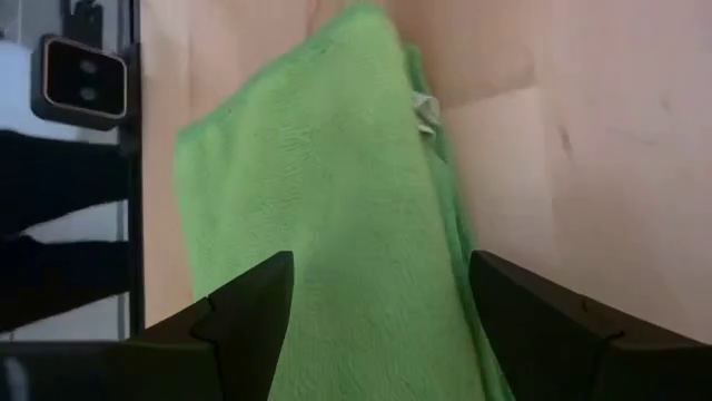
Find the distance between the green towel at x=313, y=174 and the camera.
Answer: approx. 14.0 centimeters
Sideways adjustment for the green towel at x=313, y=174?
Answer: left 2.6 centimeters
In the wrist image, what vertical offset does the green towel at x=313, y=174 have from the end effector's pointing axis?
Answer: up 1.7 centimeters
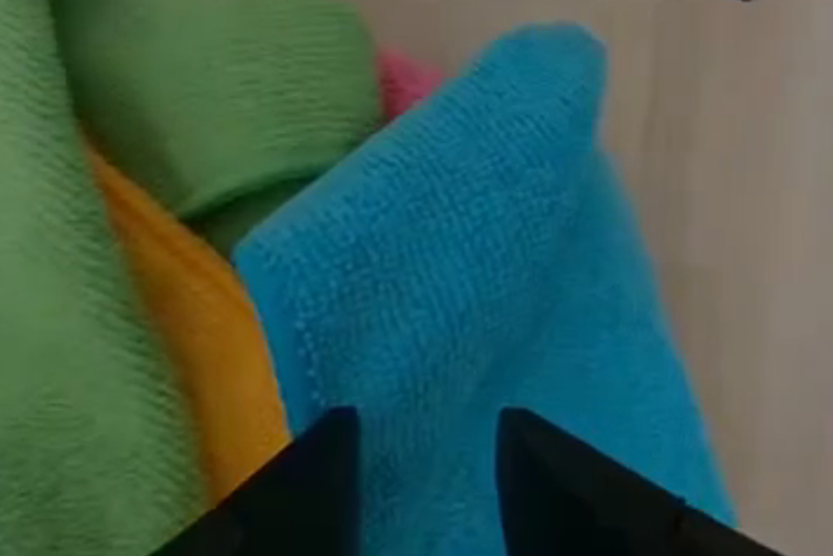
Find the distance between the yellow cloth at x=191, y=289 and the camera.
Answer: approx. 12.9 centimeters
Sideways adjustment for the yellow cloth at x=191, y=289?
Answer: left 4.1 centimeters
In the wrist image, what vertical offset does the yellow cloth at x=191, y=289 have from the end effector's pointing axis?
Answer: up 1.6 centimeters
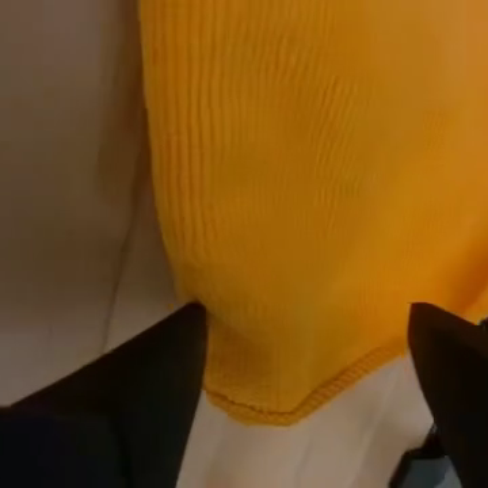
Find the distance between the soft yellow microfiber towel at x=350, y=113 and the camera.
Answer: approx. 9.9 centimeters
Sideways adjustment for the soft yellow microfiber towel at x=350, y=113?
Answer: right 0.7 centimeters
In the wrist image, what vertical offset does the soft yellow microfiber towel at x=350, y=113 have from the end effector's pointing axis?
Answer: up 5.0 centimeters
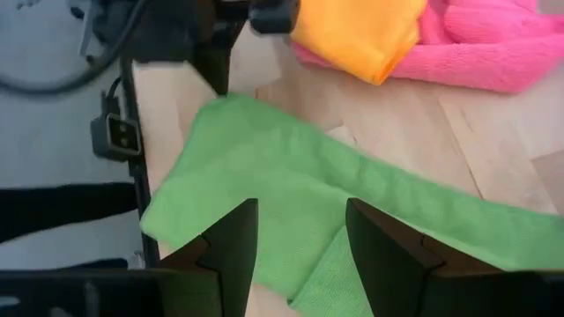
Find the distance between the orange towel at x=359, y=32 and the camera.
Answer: approx. 26.7 centimeters
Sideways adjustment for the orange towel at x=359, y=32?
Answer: right 6.3 centimeters
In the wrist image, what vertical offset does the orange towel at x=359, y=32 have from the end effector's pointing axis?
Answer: up 7.4 centimeters
